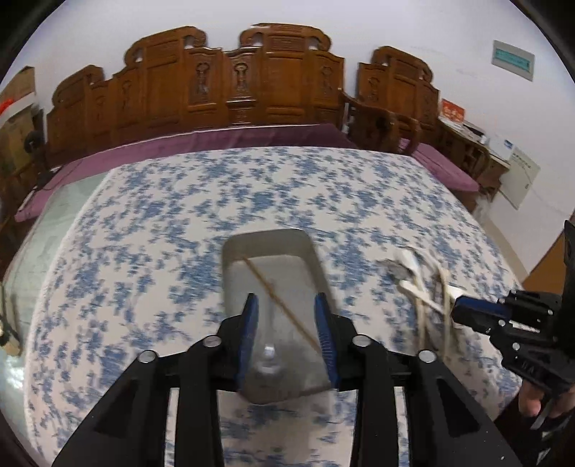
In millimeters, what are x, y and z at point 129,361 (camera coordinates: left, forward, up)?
(200, 199, -149)

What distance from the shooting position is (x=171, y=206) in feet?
1.33

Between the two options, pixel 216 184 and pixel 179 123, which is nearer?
pixel 216 184

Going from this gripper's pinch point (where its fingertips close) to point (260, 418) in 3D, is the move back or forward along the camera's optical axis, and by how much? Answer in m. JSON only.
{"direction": "forward", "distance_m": 0.051}

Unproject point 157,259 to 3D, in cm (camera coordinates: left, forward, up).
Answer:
(21.0, 31.3, -2.4)

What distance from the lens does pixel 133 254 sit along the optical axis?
31.4 centimetres

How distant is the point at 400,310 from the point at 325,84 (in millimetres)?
1268

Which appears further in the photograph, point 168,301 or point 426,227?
point 426,227

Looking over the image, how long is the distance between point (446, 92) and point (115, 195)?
2.06 m

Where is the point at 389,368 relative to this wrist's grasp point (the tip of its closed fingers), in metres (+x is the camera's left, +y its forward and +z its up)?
(-0.039, -0.062, -0.013)

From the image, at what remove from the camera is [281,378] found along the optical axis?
0.22 metres

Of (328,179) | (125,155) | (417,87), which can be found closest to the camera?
(328,179)

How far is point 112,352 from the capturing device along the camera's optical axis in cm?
20.0

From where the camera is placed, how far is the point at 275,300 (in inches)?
11.17

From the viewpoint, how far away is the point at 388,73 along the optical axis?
993mm

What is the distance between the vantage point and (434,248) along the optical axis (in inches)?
14.80

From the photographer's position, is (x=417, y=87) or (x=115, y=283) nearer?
(x=115, y=283)

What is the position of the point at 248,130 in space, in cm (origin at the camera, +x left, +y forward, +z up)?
(19.7, 101.2, 58.0)

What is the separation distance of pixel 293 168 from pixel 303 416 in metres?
0.51

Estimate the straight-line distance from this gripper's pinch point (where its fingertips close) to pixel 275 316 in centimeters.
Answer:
14.9

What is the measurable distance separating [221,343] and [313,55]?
1408 millimetres

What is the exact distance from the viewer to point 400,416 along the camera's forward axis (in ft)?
0.58

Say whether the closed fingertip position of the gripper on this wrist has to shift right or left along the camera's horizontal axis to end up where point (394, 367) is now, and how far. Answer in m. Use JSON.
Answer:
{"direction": "right", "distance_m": 0.043}

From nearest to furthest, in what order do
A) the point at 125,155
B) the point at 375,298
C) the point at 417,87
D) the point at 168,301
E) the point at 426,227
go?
the point at 168,301, the point at 375,298, the point at 426,227, the point at 125,155, the point at 417,87

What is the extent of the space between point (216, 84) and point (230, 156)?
77.3 cm

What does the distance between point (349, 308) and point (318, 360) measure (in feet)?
0.28

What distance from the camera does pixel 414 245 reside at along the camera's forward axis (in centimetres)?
37.7
